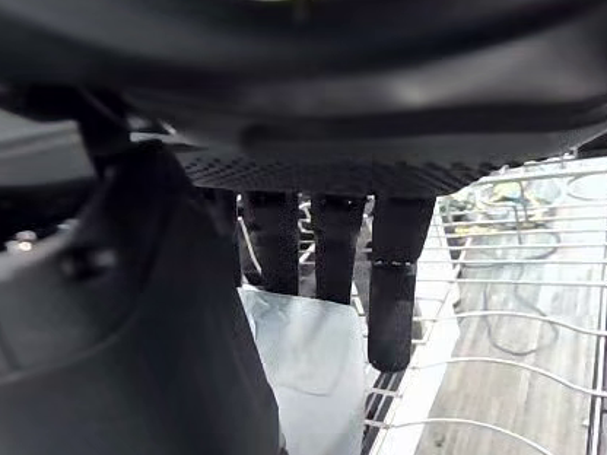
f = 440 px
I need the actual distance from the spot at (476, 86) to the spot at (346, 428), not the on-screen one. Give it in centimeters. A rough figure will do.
10
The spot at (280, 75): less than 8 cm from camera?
yes
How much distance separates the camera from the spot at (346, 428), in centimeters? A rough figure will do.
13
